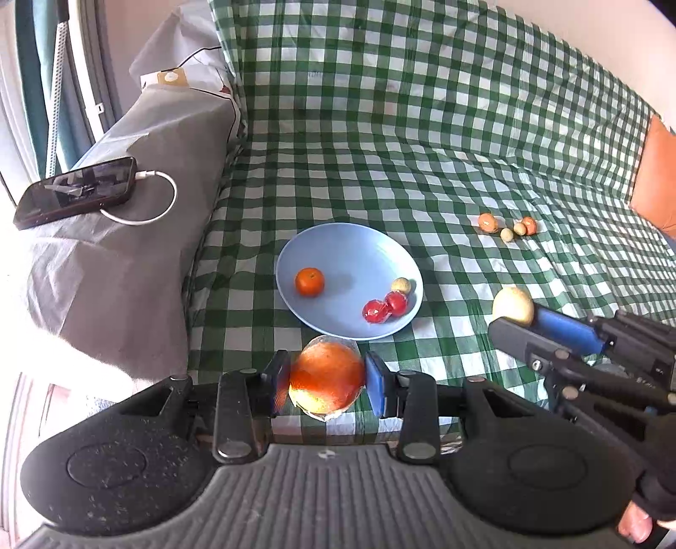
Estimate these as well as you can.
Input: Where in the image can you see a small tan fruit?
Output: (402, 286)
Input: Where along the depth axis is the phone, counting from the camera? Answer in inches. Answer in a sentence.
Output: It's about 9.7 in away.
Input: Find a blue plate and give the pixel.
Output: (338, 249)
Input: Need depth of the spot at (551, 78) from the camera. Answer in inches. Answer in a sentence.
Output: The depth is 22.2 in.
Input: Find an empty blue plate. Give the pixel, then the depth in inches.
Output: I don't see any empty blue plate in this image.
Input: Where in the image do you see the grey covered armrest, and how far from the camera (in inches)?
Output: (126, 210), 10.6 in
Input: Which is more close to camera, the spot at (175, 332) or the spot at (571, 134)? Answer in a sentence.
Output: Pretty sure it's the spot at (175, 332).
